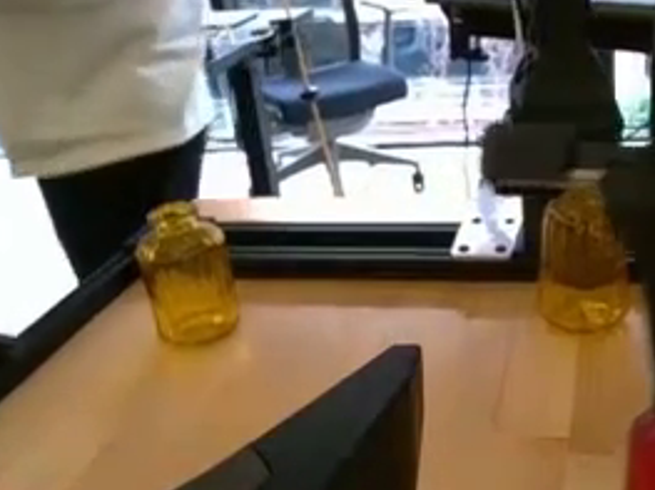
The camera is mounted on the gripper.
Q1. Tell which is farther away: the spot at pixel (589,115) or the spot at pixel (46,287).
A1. the spot at pixel (46,287)

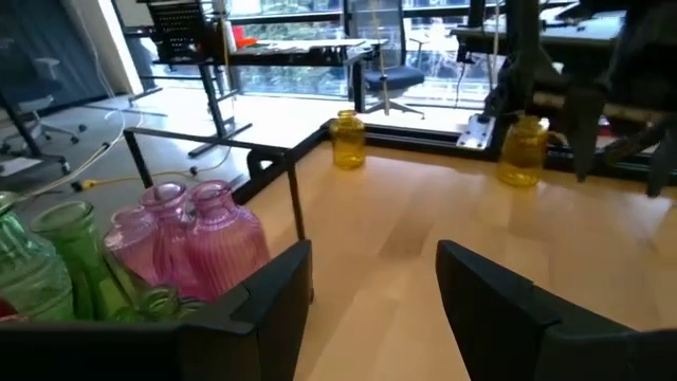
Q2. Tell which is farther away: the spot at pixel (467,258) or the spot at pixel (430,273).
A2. the spot at pixel (430,273)

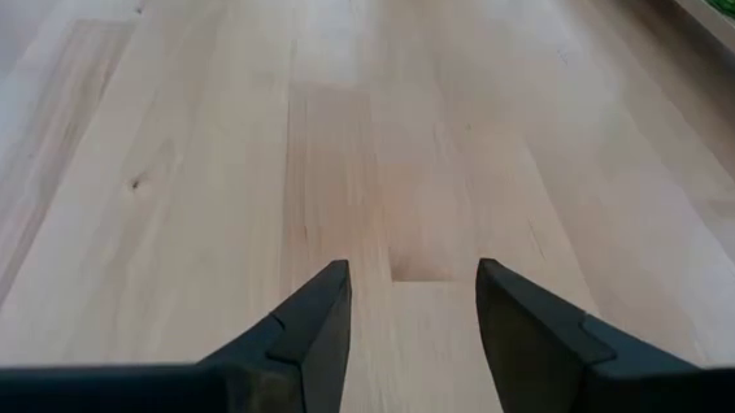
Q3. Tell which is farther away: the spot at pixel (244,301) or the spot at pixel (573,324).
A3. the spot at pixel (244,301)

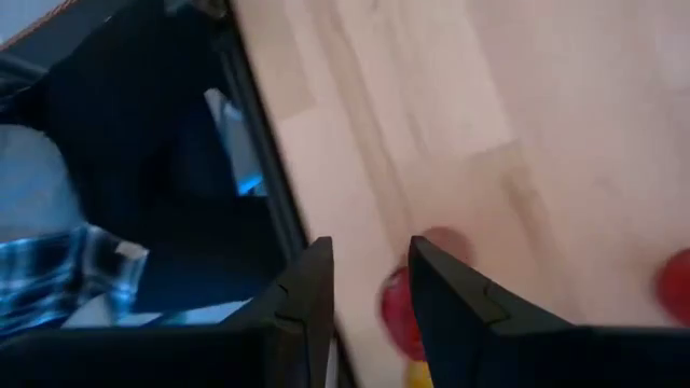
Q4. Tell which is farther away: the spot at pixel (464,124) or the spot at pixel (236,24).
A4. the spot at pixel (236,24)

